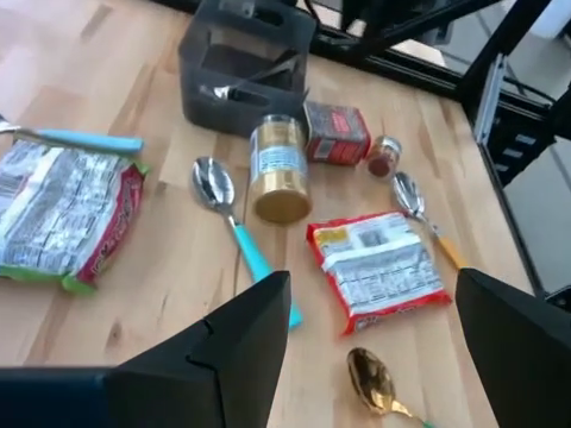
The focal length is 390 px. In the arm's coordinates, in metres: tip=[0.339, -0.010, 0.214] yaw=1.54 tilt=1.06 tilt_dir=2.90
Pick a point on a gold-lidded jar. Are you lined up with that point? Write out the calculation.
Gold-lidded jar: at (280, 192)
Going straight down, the gripper lands: below the image
Offset right in the image: about -0.004 m
Offset up in the image: about 0.189 m
Image right, in the arm's axes = (cos(yaw), sin(yaw)) = (cos(1.54), sin(1.54)) = (0.031, 1.000)
Image up, in the arm's axes = (-sin(yaw), cos(yaw)) = (-1.000, 0.031)
Move = offset right * image right + offset up * image up = -0.004 * (0.031, 1.000) + 0.189 * (-1.000, 0.031) = (-0.189, 0.002) m
New position = tip + move = (0.339, -0.010) + (-0.189, 0.002) = (0.150, -0.008) m
Length of the move = sqrt((-0.189)^2 + 0.002^2) = 0.189 m
Lined up (within 0.02 m)? 0.189 >= 0.02, so no
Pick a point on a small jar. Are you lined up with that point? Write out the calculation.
Small jar: at (382, 158)
Going straight down, the gripper lands: below the image
Offset right in the image: about 0.120 m
Offset up in the image: about 0.306 m
Image right, in the arm's axes = (cos(yaw), sin(yaw)) = (cos(1.54), sin(1.54)) = (0.031, 1.000)
Image up, in the arm's axes = (-sin(yaw), cos(yaw)) = (-1.000, 0.031)
Move = offset right * image right + offset up * image up = 0.120 * (0.031, 1.000) + 0.306 * (-1.000, 0.031) = (-0.302, 0.129) m
New position = tip + move = (0.339, -0.010) + (-0.302, 0.129) = (0.037, 0.119) m
Length of the move = sqrt((-0.302)^2 + 0.129^2) = 0.328 m
Lined up (within 0.02 m)? 0.328 >= 0.02, so no
